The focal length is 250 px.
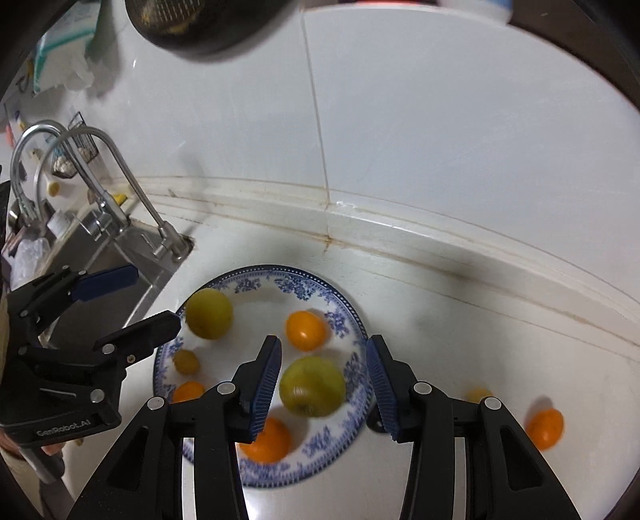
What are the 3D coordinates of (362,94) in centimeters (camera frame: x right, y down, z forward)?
(3.0, -14.0, 15.2)

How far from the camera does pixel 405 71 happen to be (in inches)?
4.83

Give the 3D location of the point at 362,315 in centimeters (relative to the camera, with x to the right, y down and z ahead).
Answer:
(3.7, 3.9, 23.3)

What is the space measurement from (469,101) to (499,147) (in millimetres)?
42

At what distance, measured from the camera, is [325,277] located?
0.864ft

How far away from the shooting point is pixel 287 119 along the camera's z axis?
19.8cm

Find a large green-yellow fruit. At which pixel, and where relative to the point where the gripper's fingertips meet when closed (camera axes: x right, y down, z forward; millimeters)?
(313, 386), offset (-8, 39, 26)

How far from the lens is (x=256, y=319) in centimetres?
23.7

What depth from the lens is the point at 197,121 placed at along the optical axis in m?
0.232

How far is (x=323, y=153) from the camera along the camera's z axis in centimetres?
21.7

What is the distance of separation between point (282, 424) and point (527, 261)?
273 millimetres

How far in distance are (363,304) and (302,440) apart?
0.139 m

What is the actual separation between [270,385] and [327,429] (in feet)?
0.358

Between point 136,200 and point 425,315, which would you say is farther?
point 136,200

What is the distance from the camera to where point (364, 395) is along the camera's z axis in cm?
17.7

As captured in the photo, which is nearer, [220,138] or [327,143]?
[327,143]

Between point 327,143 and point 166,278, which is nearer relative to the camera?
point 327,143

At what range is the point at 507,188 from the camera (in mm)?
155
